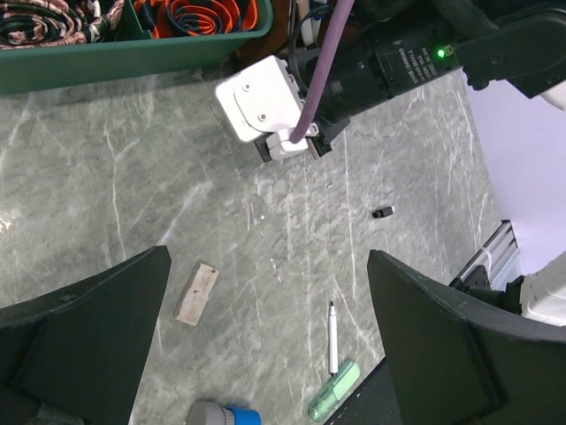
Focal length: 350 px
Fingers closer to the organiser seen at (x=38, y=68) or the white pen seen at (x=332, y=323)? the organiser
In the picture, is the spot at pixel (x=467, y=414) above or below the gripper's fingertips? below
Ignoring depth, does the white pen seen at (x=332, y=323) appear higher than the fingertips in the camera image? no
